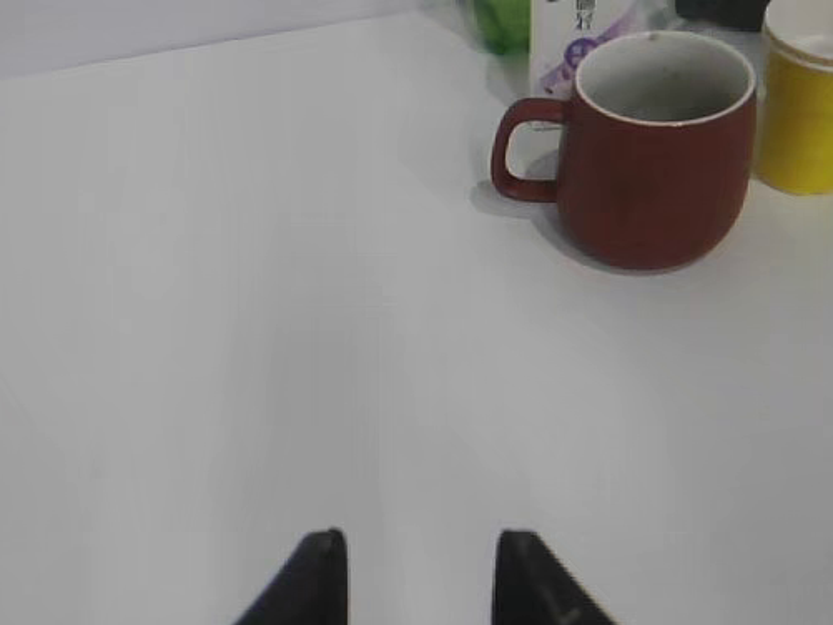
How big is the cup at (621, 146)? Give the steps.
Physical size ~ 11.4 cm
Endpoints: (495, 135), (750, 158)
Size in the image = sqrt((750 - 495)**2 + (158 - 135)**2) = 256 px
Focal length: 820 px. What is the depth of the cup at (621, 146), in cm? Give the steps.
Depth = focal length * physical size / size in the image = 820 * 11.4 / 256 = 36.5 cm
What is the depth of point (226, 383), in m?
0.383
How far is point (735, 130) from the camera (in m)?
0.346
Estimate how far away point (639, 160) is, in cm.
35.4
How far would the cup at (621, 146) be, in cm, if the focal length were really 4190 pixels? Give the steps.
Depth = focal length * physical size / size in the image = 4190 * 11.4 / 256 = 186.6 cm
